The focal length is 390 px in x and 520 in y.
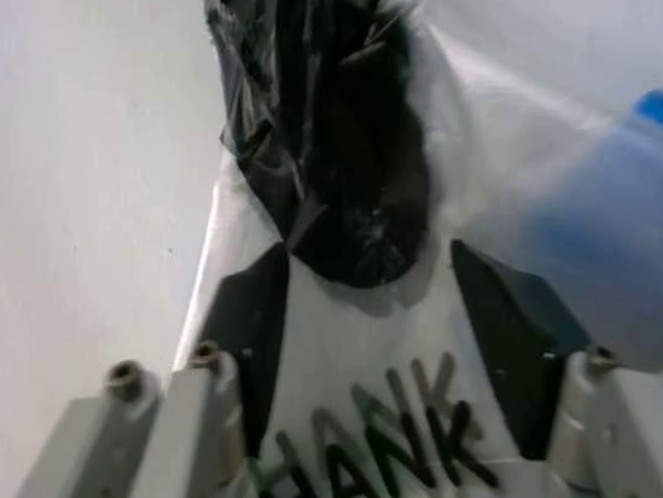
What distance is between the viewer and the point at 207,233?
213 mm

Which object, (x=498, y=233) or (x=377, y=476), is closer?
(x=498, y=233)

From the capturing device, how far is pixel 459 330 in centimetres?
14.2

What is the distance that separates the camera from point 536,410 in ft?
0.282

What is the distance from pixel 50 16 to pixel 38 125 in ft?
0.189

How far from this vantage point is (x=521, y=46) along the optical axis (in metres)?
0.131

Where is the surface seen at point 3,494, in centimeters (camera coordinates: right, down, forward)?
(-42.2, 23.7, 48.9)

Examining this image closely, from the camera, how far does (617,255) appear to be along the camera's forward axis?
106 millimetres

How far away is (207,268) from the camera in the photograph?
0.221 metres

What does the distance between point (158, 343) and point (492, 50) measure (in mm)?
233

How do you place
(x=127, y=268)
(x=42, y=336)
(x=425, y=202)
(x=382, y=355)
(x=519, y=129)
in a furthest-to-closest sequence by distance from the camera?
(x=42, y=336) > (x=127, y=268) > (x=382, y=355) > (x=425, y=202) > (x=519, y=129)

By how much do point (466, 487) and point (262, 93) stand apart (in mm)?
137

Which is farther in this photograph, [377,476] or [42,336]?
[42,336]

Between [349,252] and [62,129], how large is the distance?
20.5 cm

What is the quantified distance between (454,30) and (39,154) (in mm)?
262

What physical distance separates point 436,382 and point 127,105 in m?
0.189

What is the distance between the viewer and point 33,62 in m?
0.232

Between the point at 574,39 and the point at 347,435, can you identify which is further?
the point at 347,435

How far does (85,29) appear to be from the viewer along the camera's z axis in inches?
8.20

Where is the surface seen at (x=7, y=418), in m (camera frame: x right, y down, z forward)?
(-0.344, 0.135, 0.407)

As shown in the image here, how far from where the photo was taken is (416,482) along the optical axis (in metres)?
0.166

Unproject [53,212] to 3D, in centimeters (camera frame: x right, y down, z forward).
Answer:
(-19.1, -1.9, 26.7)

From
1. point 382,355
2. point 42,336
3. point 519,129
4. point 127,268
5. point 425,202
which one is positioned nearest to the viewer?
point 519,129
